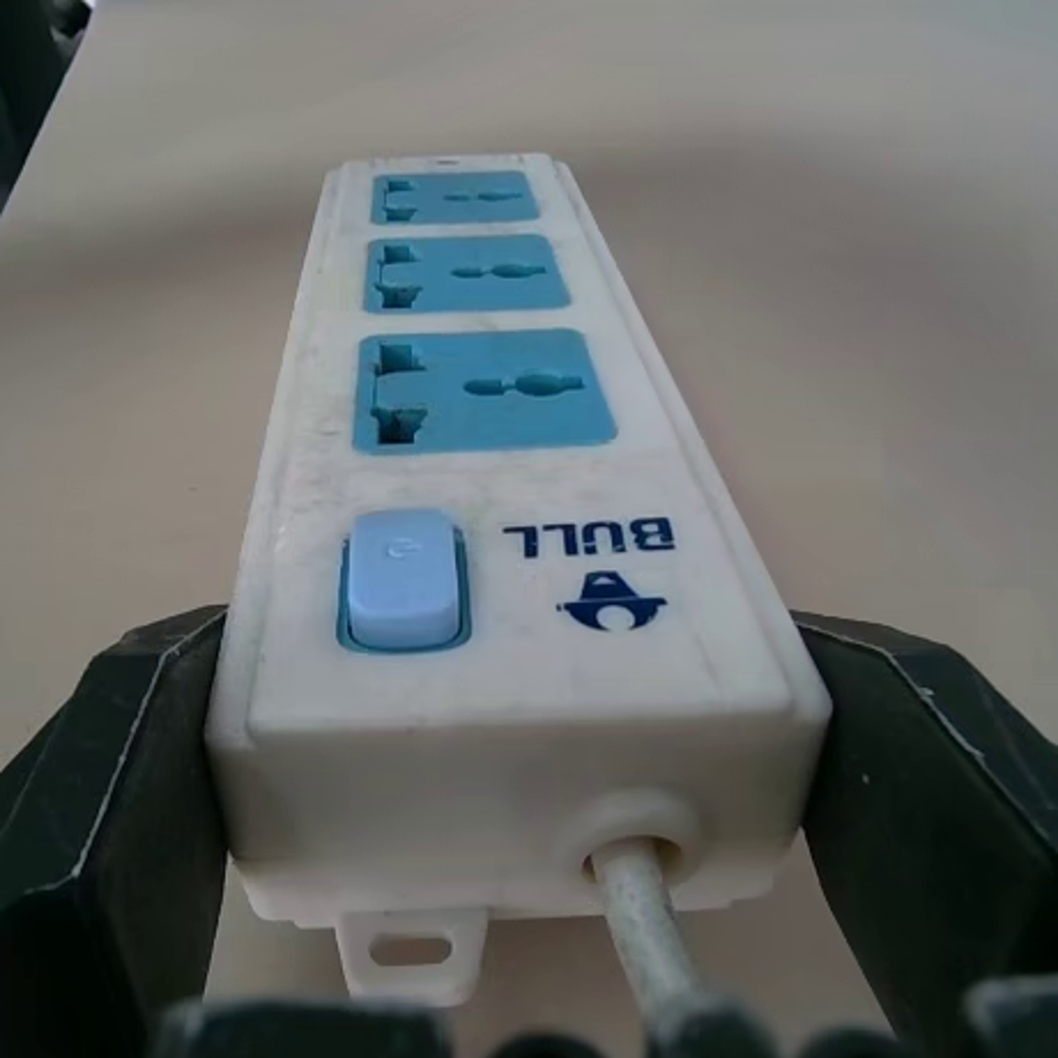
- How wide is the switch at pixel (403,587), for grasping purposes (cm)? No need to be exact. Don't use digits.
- one centimetre
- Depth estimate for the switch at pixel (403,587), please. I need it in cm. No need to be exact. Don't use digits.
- nine centimetres
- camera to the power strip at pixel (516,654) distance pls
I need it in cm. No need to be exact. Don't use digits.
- eight centimetres
